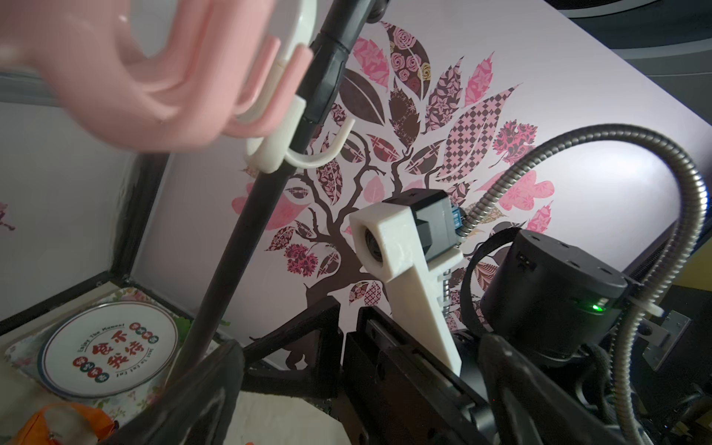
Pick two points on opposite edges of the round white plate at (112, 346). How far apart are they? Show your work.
Actual size ≈ 18.5 cm
Edges: (93, 307), (121, 391)
Size in the image = √((121 - 93)² + (391 - 307)²) = 89 px
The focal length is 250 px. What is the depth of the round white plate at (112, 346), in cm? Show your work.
Distance = focal length · actual size / size in the image = 250 · 18.5 / 89 = 52.0 cm
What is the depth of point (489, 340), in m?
0.091
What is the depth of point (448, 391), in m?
0.116
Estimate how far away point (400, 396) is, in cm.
12.4
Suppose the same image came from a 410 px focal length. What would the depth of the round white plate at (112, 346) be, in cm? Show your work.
Distance = focal length · actual size / size in the image = 410 · 18.5 / 89 = 85.2 cm
